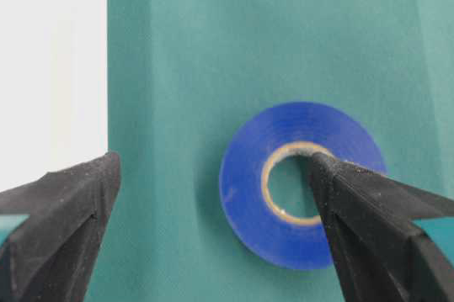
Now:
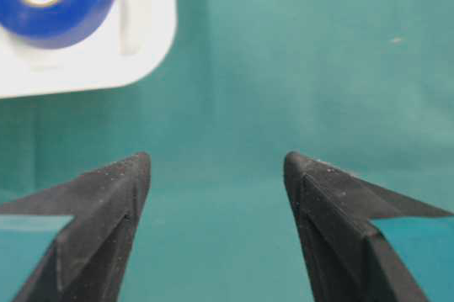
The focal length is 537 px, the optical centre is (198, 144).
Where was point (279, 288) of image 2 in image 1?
out of view
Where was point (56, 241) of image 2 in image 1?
on the gripper
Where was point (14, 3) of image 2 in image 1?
out of view
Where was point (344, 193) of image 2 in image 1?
on the gripper
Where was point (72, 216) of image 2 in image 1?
on the gripper
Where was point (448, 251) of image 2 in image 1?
on the gripper
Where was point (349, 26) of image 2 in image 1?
hidden
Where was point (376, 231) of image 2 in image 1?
on the gripper
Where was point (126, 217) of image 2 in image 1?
on the gripper
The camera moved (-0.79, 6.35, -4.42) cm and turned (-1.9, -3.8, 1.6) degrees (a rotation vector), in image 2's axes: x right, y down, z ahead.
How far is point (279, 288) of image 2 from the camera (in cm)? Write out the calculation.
Match in image 1: out of view, so can't triangulate
Depth by eye ≈ 27.9 cm
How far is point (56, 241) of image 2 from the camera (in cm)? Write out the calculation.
Match in image 1: it moves with the camera, so can't triangulate
Depth by eye ≈ 9.4 cm
